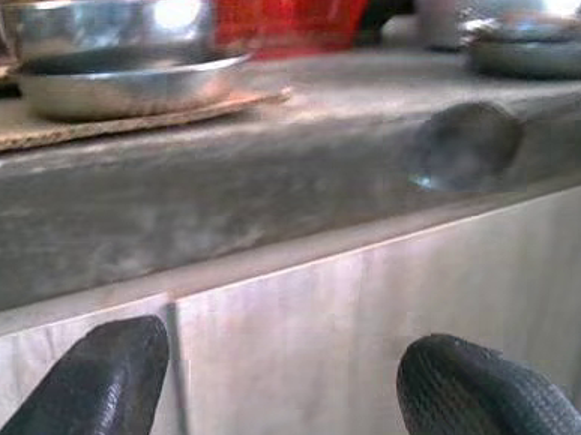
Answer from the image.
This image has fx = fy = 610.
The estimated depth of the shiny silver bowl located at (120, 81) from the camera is 352 millimetres.
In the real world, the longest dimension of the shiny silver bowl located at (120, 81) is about 136 millimetres.
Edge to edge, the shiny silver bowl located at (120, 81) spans 44 millimetres.
